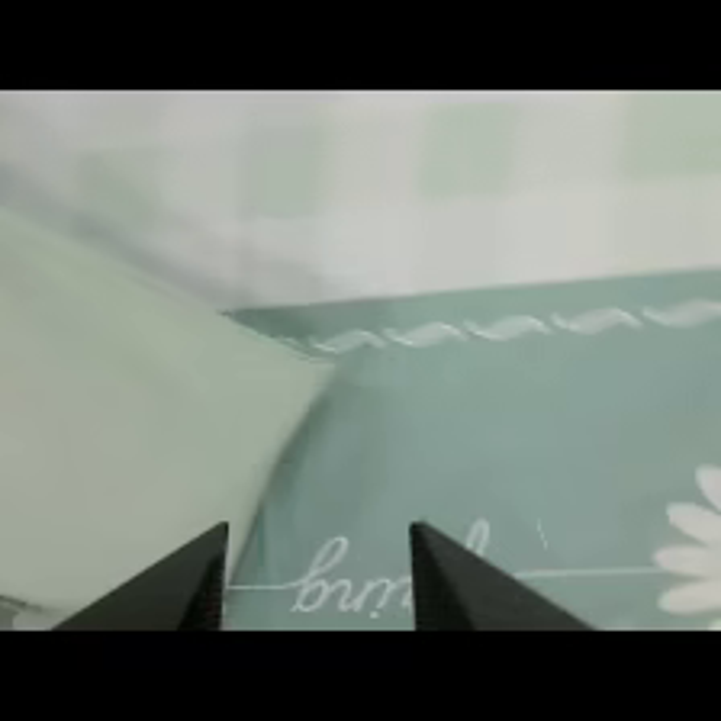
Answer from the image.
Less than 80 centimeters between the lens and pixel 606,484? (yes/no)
Yes.

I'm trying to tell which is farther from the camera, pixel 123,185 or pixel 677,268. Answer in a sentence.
Pixel 123,185 sits farther back.

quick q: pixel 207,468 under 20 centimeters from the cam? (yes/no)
No.

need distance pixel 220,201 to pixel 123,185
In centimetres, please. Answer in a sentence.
They're about 5.1 centimeters apart.

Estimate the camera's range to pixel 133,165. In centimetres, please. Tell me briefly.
Around 35.8 centimeters.

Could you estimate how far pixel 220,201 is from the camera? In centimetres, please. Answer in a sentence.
The depth is 35.0 centimeters.

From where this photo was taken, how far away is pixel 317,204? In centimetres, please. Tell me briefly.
Estimated at 33.9 centimeters.

